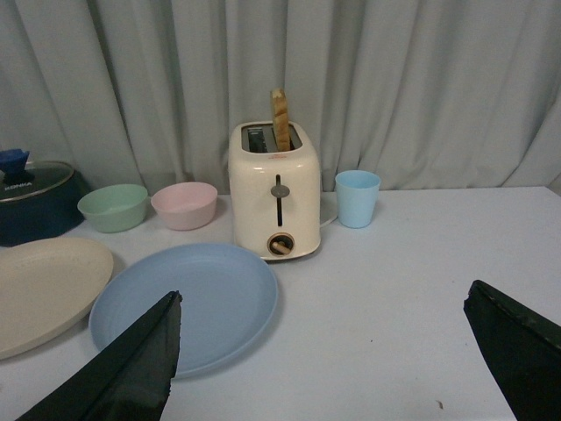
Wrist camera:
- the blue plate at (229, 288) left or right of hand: left
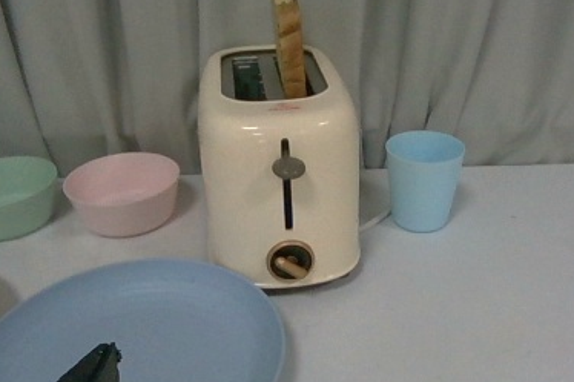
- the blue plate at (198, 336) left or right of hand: left
